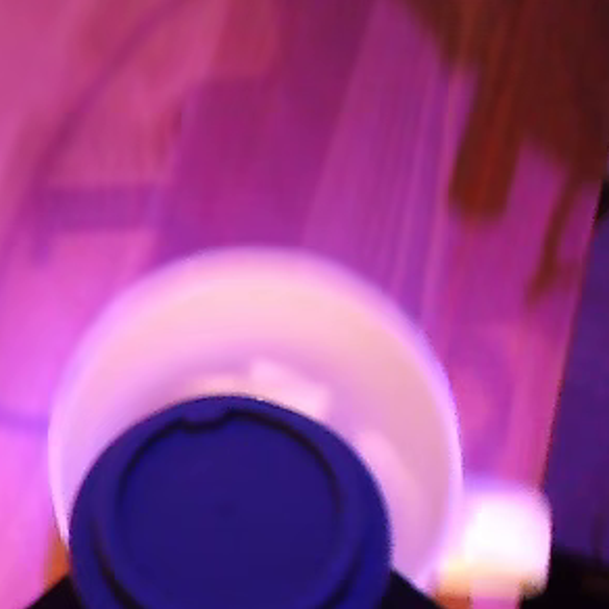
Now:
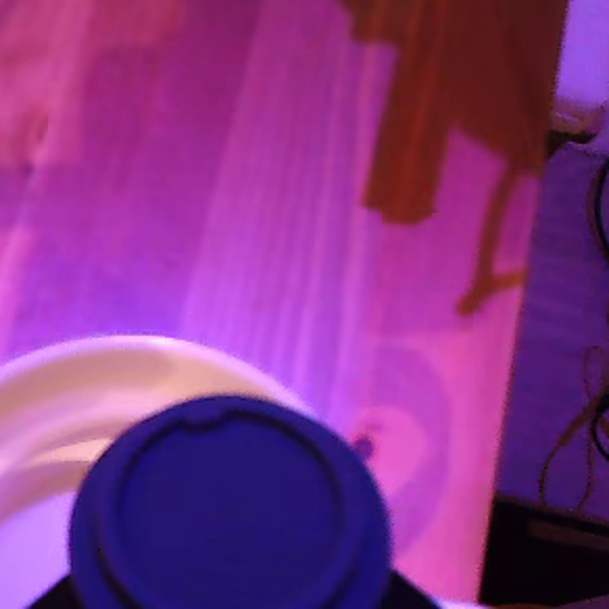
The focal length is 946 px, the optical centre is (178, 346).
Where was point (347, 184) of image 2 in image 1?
[430, 190]
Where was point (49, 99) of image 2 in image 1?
[184, 102]
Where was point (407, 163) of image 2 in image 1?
[483, 176]
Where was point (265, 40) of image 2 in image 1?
[368, 66]
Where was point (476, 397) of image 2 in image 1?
[530, 374]
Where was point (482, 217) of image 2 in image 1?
[545, 226]
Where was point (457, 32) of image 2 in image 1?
[533, 69]
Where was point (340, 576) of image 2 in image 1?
on the gripper
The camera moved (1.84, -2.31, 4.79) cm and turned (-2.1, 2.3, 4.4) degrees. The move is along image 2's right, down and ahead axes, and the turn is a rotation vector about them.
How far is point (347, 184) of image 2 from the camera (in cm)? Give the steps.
Same point in image 1: (430, 190)
Lens distortion: small
Corrected for the turn = (430, 190) rotated by (2.1, -2.3, -4.4) degrees = (377, 138)
Disparity in y = 138 - 184 = -46 px
Pixels from centre = 138 - 346 = -208 px
Depth = (focal length · move down - pixels from centre · move ahead) / disparity = (946 · (-2.31) - (-208) · 4.79) / (-46) = (-2185.26 - (-996.32)) / (-46) = -1188.94 / (-46) = 25.8 cm
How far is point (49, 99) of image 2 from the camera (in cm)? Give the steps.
Same point in image 1: (184, 102)
Lens distortion: small
Corrected for the turn = (184, 102) rotated by (2.1, -2.3, -4.4) degrees = (126, 66)
Disparity in x = 126 - 49 = 77 px
Pixels from centre = 126 - 178 = -52 px
Depth = (focal length · move right - pixels from centre · move ahead) / disparity = (946 · 1.84 - (-52) · 4.79) / 77 = (1740.64 - (-249.08)) / 77 = 1989.72 / 77 = 25.8 cm
